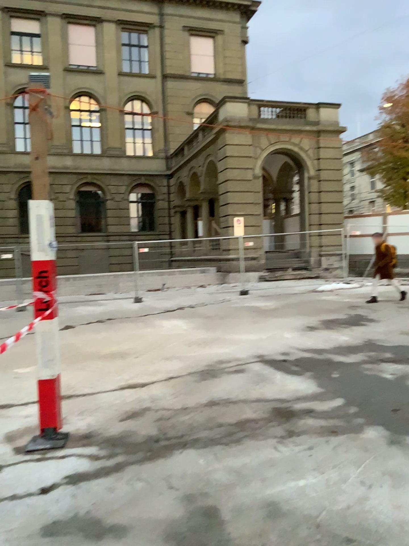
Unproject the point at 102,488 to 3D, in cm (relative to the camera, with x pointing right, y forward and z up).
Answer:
(-65, 291, -142)

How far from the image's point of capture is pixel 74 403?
4641 millimetres

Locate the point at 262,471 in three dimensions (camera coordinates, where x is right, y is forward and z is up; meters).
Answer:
(0.39, 2.99, -1.35)

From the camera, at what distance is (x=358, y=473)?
9.47 feet

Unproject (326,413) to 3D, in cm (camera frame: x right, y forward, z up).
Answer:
(106, 393, -127)

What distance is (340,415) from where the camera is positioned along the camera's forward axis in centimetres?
387

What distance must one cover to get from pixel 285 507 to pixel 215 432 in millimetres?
1192

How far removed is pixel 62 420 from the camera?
4.19 m

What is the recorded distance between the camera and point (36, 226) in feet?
12.3

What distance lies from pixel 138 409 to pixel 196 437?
94 centimetres

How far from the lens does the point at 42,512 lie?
8.80 feet

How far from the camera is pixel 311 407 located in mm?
4105

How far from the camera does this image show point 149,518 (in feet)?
8.36

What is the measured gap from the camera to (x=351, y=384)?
4.64 metres
